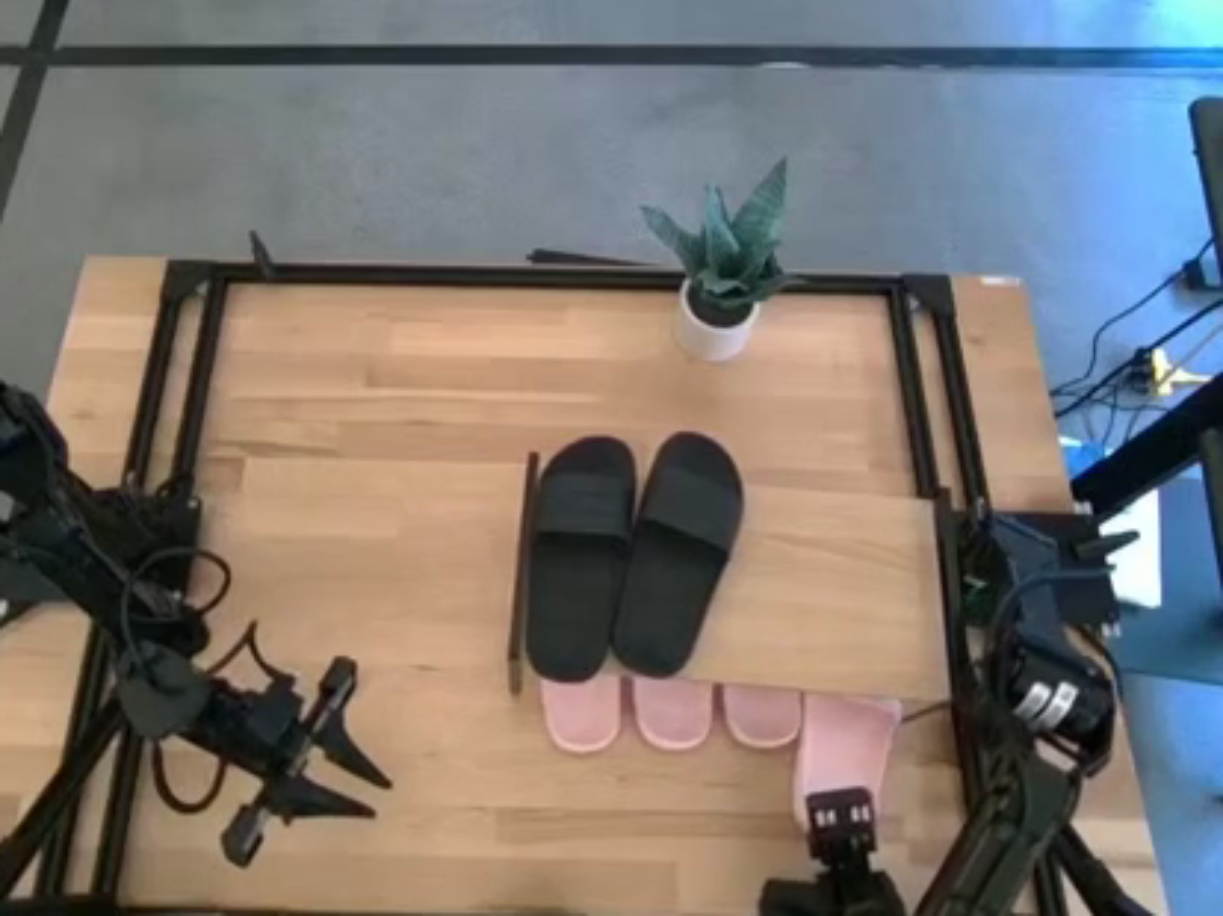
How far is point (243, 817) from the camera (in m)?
0.74
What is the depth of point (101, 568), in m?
0.73
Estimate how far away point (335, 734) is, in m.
0.80
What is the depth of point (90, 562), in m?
0.72
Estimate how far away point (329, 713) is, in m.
0.82
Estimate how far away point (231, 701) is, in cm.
80.1
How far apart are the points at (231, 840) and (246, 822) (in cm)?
1.6
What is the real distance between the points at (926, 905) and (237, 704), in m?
0.56
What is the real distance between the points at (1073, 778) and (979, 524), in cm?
33.4
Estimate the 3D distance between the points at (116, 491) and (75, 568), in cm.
20.9
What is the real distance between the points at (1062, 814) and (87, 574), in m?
0.72
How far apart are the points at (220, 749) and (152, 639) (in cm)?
11.0
